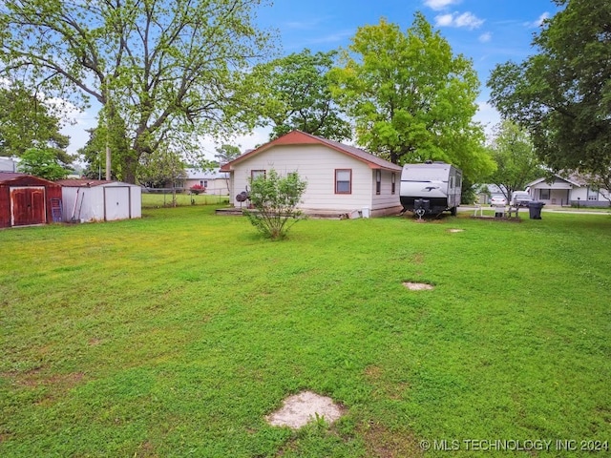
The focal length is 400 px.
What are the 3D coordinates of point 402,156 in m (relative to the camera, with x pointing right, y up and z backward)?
(5.91, 4.40, -24.14)

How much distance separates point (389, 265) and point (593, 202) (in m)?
41.4

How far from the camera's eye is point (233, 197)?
782 inches

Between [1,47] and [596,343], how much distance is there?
20777mm

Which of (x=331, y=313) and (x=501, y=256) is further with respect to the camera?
(x=501, y=256)

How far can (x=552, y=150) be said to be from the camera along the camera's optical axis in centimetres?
1509

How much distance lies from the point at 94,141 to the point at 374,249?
1578 cm

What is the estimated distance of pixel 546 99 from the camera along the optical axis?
13188 millimetres

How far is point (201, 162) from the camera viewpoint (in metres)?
19.5

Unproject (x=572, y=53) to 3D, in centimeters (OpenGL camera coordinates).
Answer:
(858, 563, -1273)

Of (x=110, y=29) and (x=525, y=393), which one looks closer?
(x=525, y=393)

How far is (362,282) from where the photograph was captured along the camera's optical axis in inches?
227

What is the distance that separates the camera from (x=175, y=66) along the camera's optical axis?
1777 cm

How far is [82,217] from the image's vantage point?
14.4 meters

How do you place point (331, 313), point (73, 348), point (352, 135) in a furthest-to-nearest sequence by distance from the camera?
point (352, 135)
point (331, 313)
point (73, 348)

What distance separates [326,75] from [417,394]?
26.7 meters

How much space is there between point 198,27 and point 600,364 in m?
19.7

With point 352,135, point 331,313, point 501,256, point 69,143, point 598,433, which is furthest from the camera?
point 69,143

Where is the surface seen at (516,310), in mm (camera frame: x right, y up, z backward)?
(2513, -970, -4703)

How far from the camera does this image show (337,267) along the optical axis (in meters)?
6.74

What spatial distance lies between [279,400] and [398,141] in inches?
850

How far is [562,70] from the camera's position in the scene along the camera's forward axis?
42.5ft
